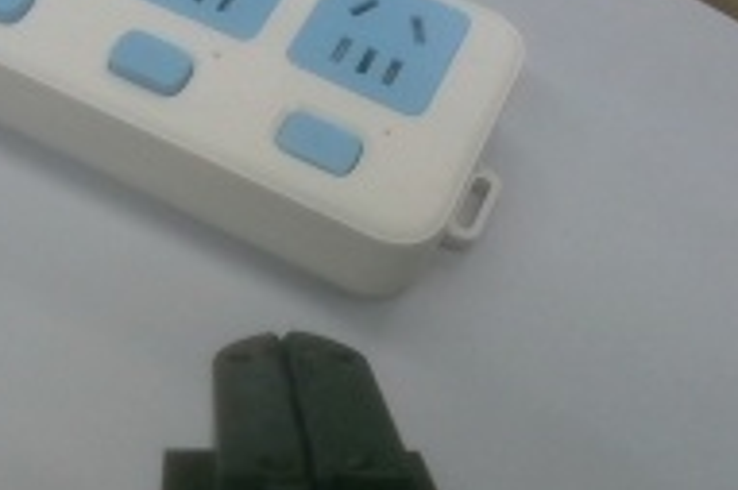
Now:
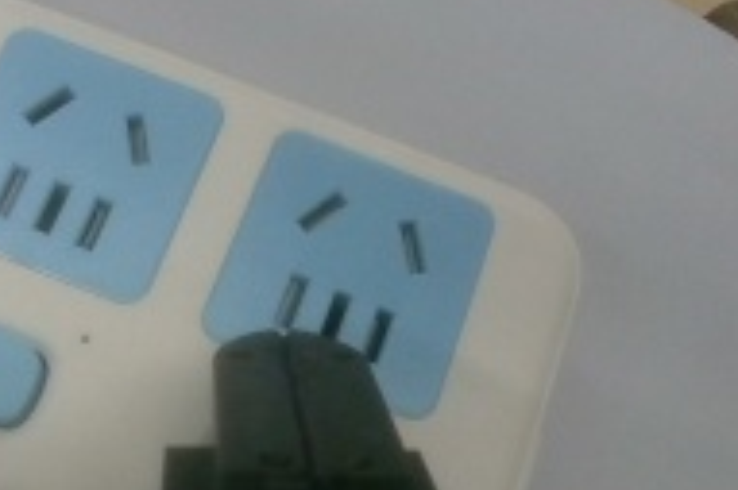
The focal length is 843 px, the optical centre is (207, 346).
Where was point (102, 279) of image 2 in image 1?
[229, 27]
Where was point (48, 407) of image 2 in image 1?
[193, 87]
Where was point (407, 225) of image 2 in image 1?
[416, 19]
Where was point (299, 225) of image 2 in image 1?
[350, 12]
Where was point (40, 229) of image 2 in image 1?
[195, 0]
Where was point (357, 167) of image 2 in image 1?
out of view
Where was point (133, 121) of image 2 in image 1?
out of view
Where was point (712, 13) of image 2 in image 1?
out of view
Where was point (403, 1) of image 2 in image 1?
out of view
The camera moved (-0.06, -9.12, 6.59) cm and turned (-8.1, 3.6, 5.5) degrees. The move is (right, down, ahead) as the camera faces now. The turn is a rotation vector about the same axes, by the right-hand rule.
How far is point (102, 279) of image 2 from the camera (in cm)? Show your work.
Same point in image 1: (229, 27)
Lens distortion: small
With the camera's turn undone = (229, 27) rotated by (8.1, -3.6, -5.5) degrees = (137, -117)
Parallax in y = -117 - 279 = -396 px
Pixels from centre = -117 - 346 = -463 px
Depth = (focal length * move down - pixels from centre * move ahead) / parallax = (843 * (-9.12) - (-463) * 6.59) / (-396) = (-7688.16 - (-3051.17)) / (-396) = -4636.99 / (-396) = 11.7 cm
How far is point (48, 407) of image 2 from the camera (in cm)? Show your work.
Same point in image 1: (193, 87)
Lens distortion: small
With the camera's turn undone = (193, 87) rotated by (8.1, -3.6, -5.5) degrees = (105, -46)
Parallax in y = -46 - 407 = -453 px
Pixels from centre = -46 - 346 = -392 px
Depth = (focal length * move down - pixels from centre * move ahead) / parallax = (843 * (-9.12) - (-392) * 6.59) / (-453) = (-7688.16 - (-2583.28)) / (-453) = -5104.88 / (-453) = 11.3 cm
